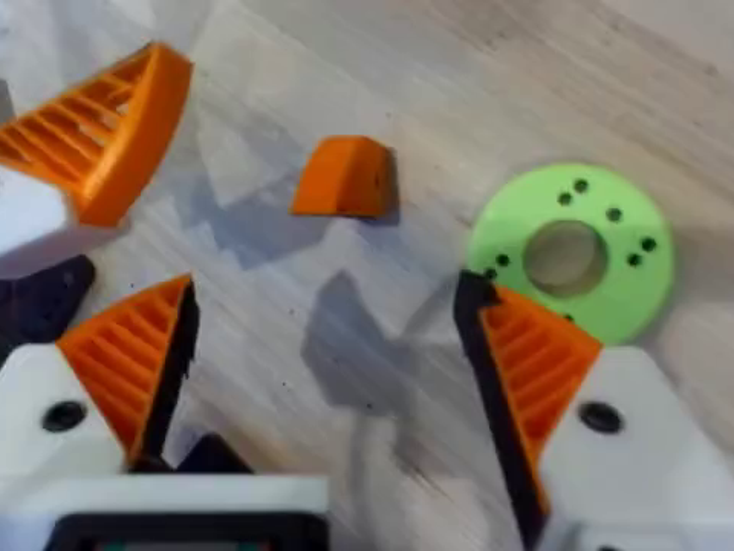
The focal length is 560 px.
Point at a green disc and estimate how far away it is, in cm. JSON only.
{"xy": [561, 193], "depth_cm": 26.1}
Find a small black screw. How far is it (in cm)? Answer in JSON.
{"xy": [598, 414], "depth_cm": 10.6}
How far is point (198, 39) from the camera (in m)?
0.342
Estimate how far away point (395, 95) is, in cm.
30.2
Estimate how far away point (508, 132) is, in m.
0.283
